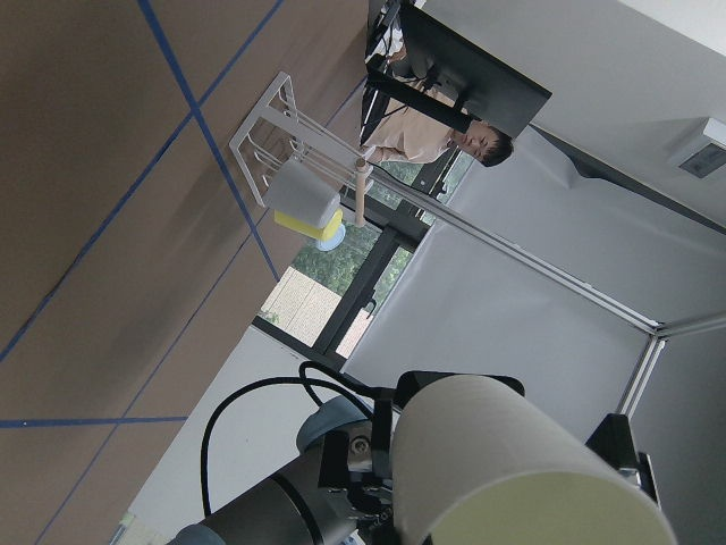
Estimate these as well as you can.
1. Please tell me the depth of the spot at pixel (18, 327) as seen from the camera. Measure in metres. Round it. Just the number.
0.51
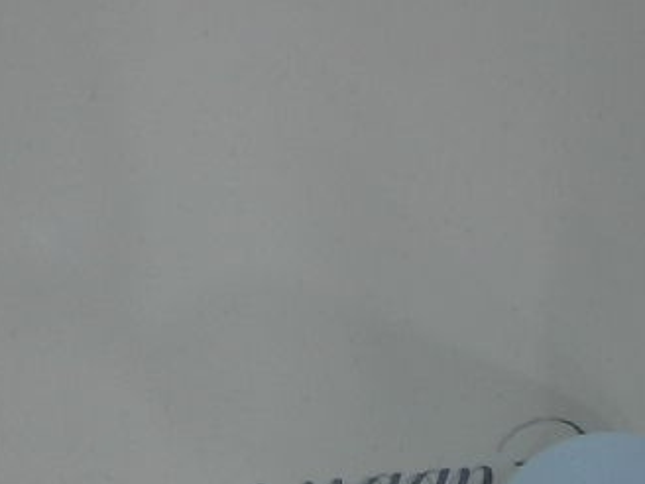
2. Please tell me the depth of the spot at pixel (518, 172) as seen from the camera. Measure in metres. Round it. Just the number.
0.21
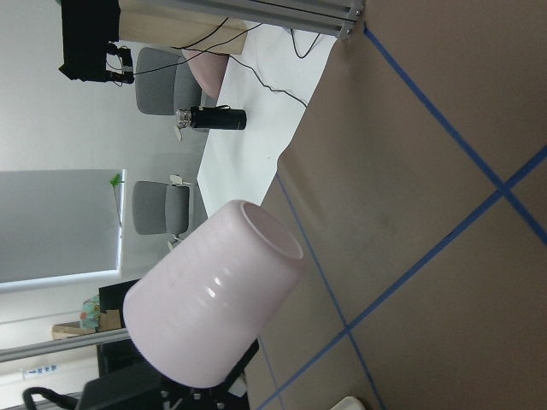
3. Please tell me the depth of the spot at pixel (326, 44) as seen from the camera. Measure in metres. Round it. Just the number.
0.92
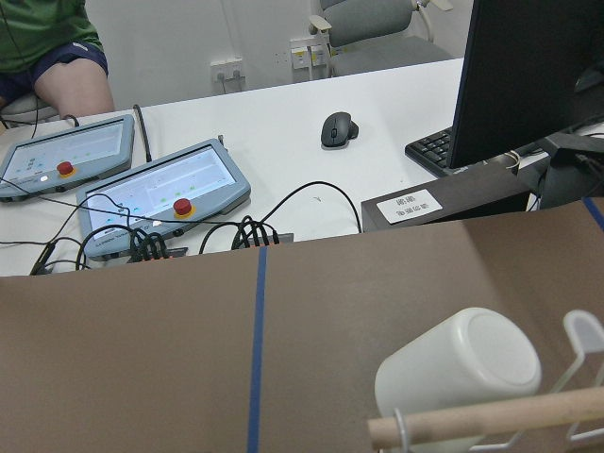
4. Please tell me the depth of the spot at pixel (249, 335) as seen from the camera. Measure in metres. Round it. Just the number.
0.46
